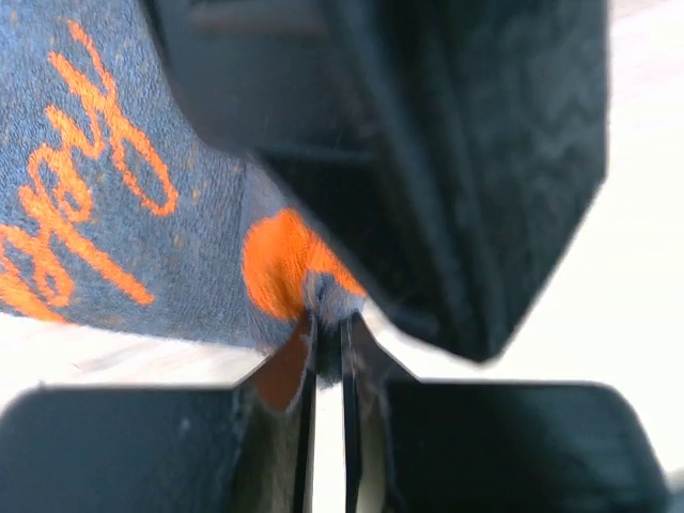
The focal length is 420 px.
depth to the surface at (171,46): 6.2 cm
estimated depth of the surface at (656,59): 15.6 cm
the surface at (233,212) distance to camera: 14.2 cm
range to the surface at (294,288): 13.8 cm
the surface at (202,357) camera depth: 17.0 cm
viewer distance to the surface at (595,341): 18.2 cm
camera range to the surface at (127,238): 14.5 cm
